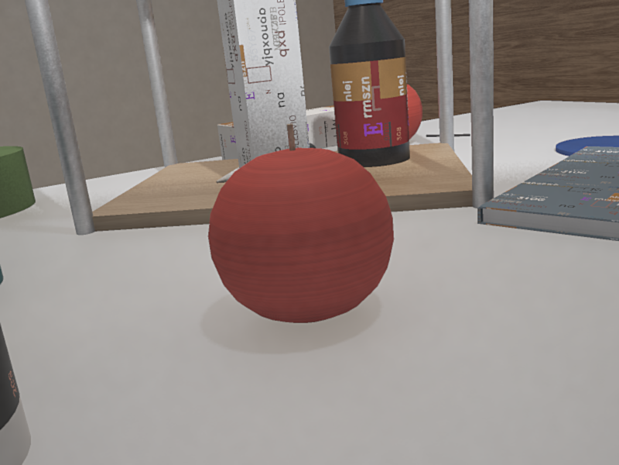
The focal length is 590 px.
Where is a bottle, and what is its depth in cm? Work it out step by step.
Pixel: (370, 86)
Edge pixels: (331, 85), (406, 81)
Apparent size = sqrt((406 - 331)^2 + (85 - 81)^2) = 75 px
Physical size ≈ 6.0 cm
Distance = focal length * physical size / apparent size = 590 * 6.0 / 75 = 47.2 cm
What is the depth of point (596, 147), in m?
0.469
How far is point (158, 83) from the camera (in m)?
0.562
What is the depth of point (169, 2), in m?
3.819
